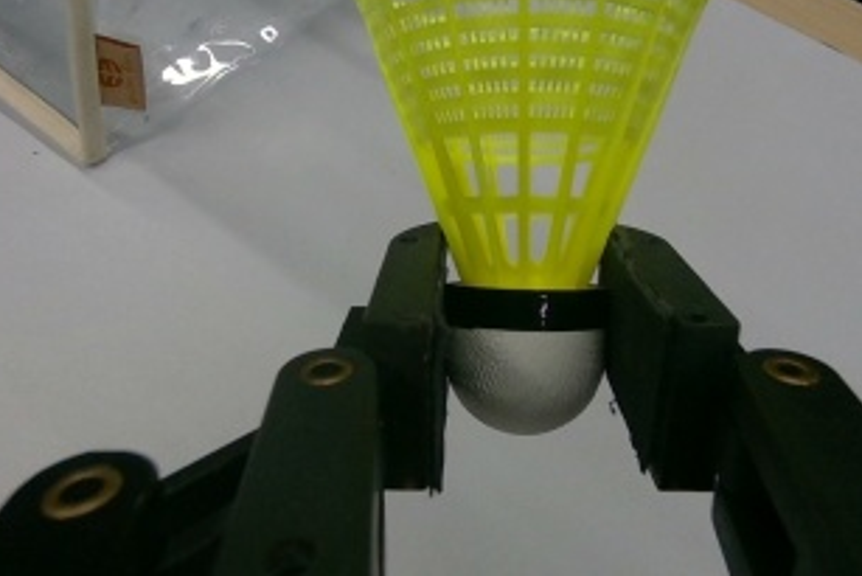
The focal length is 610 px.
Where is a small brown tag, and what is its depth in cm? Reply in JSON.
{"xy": [122, 74], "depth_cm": 25.3}
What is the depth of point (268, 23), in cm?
32.6
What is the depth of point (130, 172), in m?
0.273
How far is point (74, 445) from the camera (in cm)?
21.6
